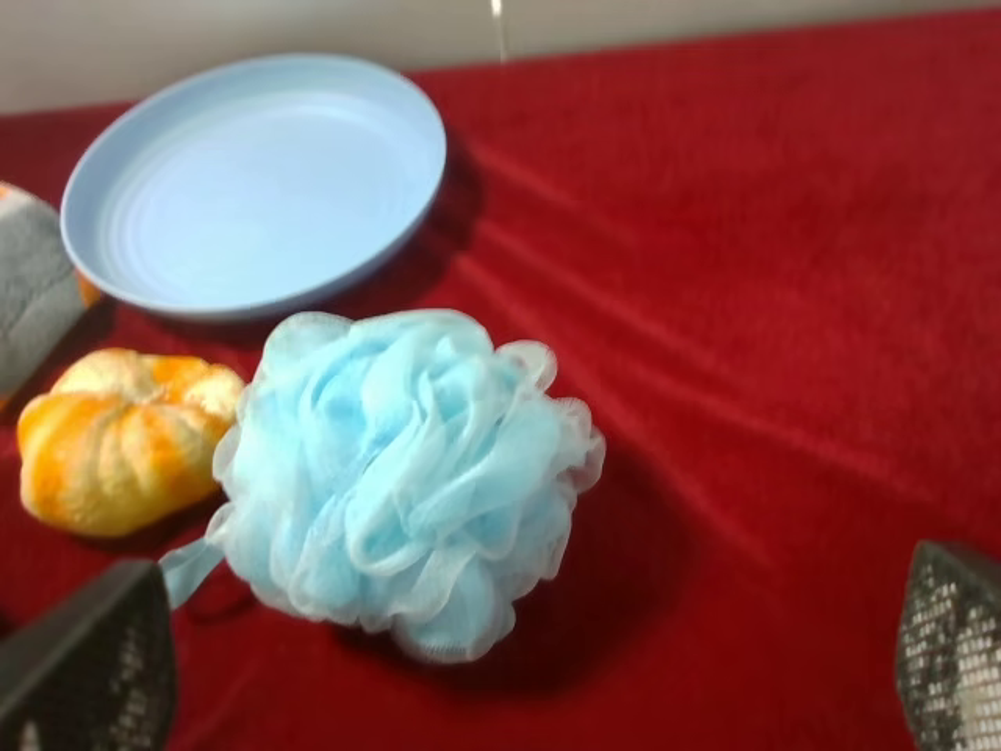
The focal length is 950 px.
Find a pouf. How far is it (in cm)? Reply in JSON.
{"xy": [404, 477], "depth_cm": 33.0}
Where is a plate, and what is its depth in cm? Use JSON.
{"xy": [258, 179], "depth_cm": 58.9}
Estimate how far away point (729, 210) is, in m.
0.535
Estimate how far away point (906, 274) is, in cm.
49.1
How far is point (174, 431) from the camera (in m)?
0.430
